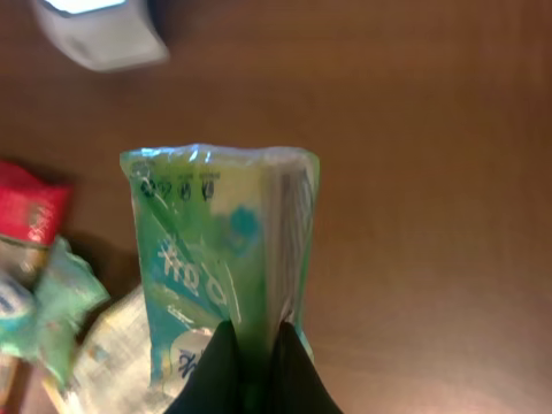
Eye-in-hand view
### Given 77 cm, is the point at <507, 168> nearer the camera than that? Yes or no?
yes

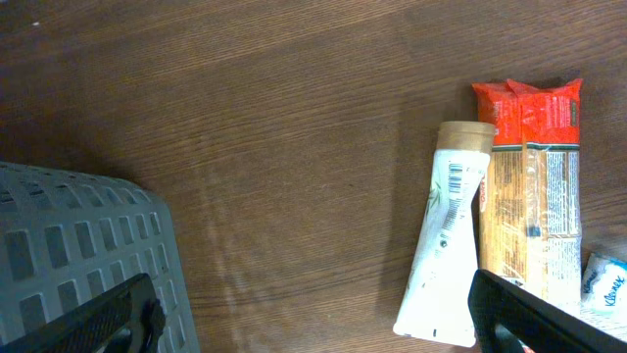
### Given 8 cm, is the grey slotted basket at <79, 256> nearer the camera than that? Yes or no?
no

